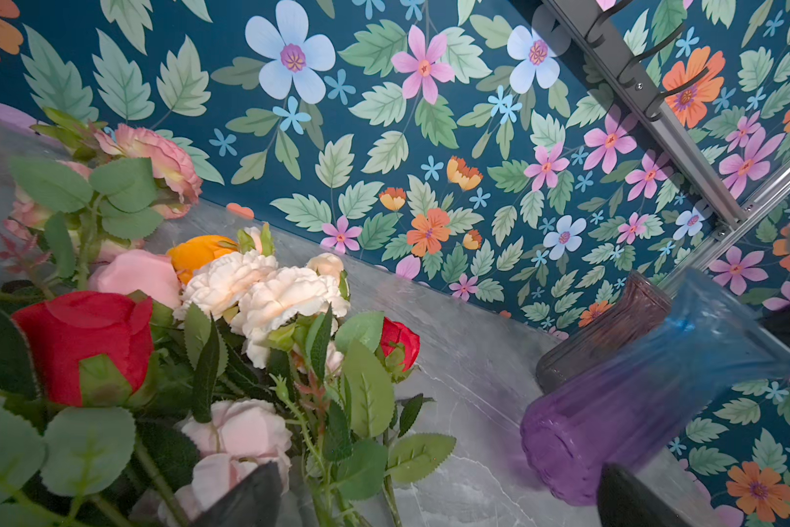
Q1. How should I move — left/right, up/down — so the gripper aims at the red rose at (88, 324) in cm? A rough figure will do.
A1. Left by 17 cm; up by 0 cm.

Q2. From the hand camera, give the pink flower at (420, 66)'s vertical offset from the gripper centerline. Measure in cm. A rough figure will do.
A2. Up by 14 cm.

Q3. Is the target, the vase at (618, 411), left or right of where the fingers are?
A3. Right.

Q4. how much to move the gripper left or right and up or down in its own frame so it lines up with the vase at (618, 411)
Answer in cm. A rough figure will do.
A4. Right by 16 cm; down by 12 cm.

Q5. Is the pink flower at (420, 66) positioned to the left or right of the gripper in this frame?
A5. Left.

